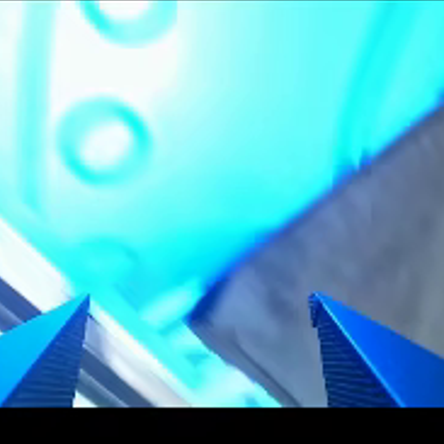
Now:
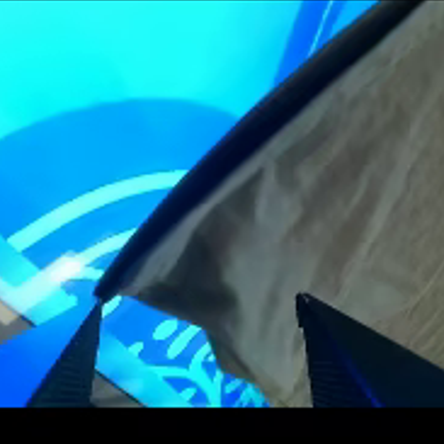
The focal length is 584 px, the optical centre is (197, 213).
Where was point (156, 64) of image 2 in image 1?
[214, 204]
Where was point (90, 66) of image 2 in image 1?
[173, 208]
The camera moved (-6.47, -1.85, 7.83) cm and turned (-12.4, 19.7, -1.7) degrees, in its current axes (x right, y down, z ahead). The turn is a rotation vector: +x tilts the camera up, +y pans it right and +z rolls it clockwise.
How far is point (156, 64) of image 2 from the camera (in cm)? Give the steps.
Same point in image 1: (214, 204)
Lens distortion: small
Without the rotation = (214, 204) rotated by (12.4, -19.7, 1.7) degrees = (6, 67)
Disparity in x = 6 - 156 = -150 px
Pixels from centre = 6 - 197 = -191 px
Depth = (focal length * move right - pixels from centre * move ahead) / disparity = (584 * (-6.47) - (-191) * 7.83) / (-150) = (-3778.48 - (-1495.53)) / (-150) = -2282.95 / (-150) = 15.2 cm
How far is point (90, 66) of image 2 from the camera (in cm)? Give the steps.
Same point in image 1: (173, 208)
Lens distortion: small
Without the rotation = (173, 208) rotated by (12.4, -19.7, 1.7) degrees = (-42, 68)
Disparity in x = -42 - 90 = -132 px
Pixels from centre = -42 - 197 = -239 px
Depth = (focal length * move right - pixels from centre * move ahead) / disparity = (584 * (-6.47) - (-239) * 7.83) / (-132) = (-3778.48 - (-1871.37)) / (-132) = -1907.11 / (-132) = 14.4 cm
